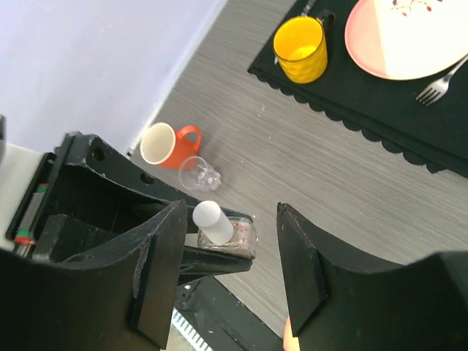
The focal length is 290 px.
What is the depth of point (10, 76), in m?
0.506
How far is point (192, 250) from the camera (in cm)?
17.2
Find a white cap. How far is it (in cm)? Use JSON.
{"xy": [212, 221], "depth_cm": 15.1}
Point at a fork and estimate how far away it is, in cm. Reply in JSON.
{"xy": [439, 84], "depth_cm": 45.8}
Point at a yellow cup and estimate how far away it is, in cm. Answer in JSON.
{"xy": [300, 48], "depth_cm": 54.8}
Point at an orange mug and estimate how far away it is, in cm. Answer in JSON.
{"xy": [167, 145], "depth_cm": 57.8}
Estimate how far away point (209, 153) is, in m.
0.616
